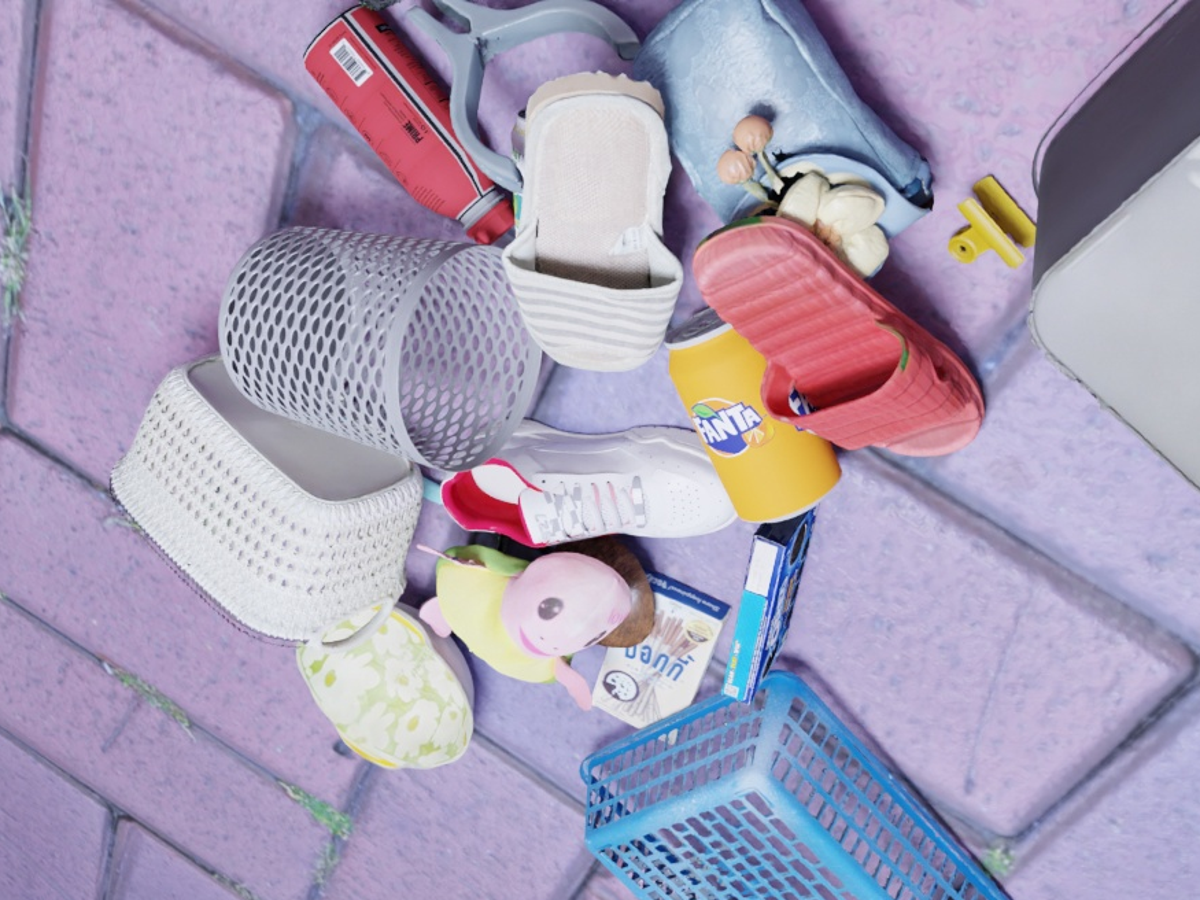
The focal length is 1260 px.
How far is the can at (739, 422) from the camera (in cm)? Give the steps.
Edges: (698, 311), (800, 515)
True size across the line of sight ≈ 15.5 cm
Size in pixels = √((800 − 698)² + (515 − 311)²) = 228 px
Depth = focal length × true size ÷ size in pixels = 1260 × 15.5 ÷ 228 = 85.7 cm
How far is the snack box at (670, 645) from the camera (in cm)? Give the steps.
Edges: (689, 586), (629, 725)
True size across the line of sight ≈ 12.6 cm
Size in pixels = √((689 − 629)² + (725 − 586)²) = 151 px
Depth = focal length × true size ÷ size in pixels = 1260 × 12.6 ÷ 151 = 105.1 cm
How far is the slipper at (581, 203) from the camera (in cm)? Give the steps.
Edges: (576, 73), (608, 371)
True size across the line of sight ≈ 19.0 cm
Size in pixels = √((608 − 576)² + (371 − 73)²) = 300 px
Depth = focal length × true size ÷ size in pixels = 1260 × 19.0 ÷ 300 = 79.8 cm
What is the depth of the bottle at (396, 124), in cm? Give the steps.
Edges: (330, 21), (505, 234)
True size across the line of sight ≈ 19.0 cm
Size in pixels = √((505 − 330)² + (234 − 21)²) = 276 px
Depth = focal length × true size ÷ size in pixels = 1260 × 19.0 ÷ 276 = 86.7 cm
